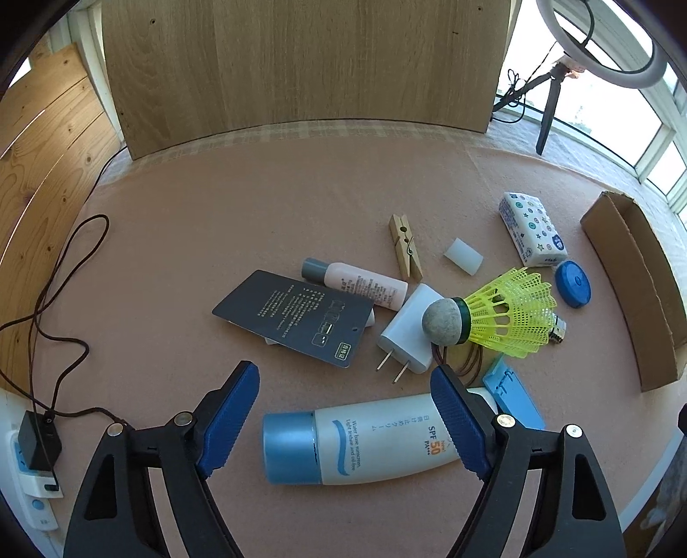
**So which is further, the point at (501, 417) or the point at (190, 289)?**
Measured from the camera, the farther of the point at (501, 417) and the point at (190, 289) is the point at (190, 289).

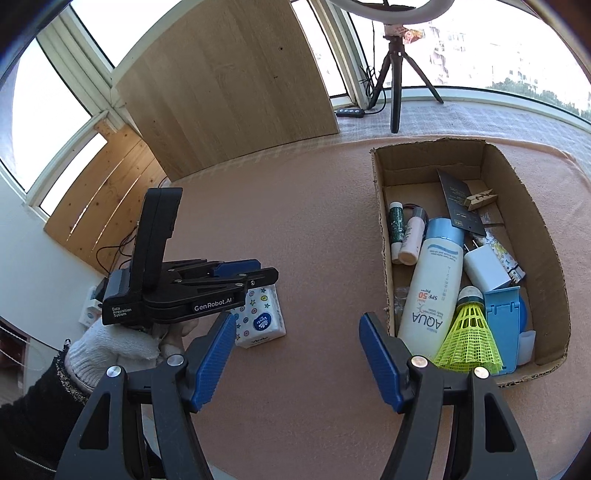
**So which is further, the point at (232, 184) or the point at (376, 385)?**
Measured from the camera, the farther of the point at (232, 184) and the point at (376, 385) is the point at (232, 184).

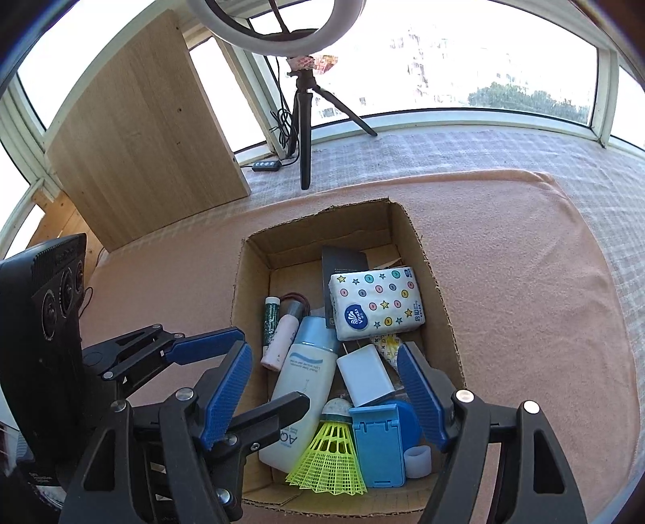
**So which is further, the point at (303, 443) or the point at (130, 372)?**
Measured from the camera, the farther of the point at (303, 443) and the point at (130, 372) is the point at (303, 443).

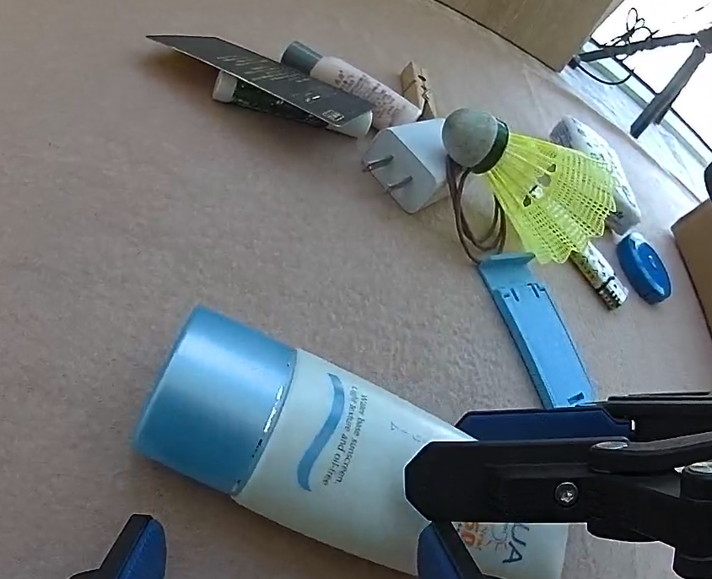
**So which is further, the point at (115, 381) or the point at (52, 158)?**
Measured from the camera, the farther of the point at (115, 381) and the point at (52, 158) is the point at (52, 158).

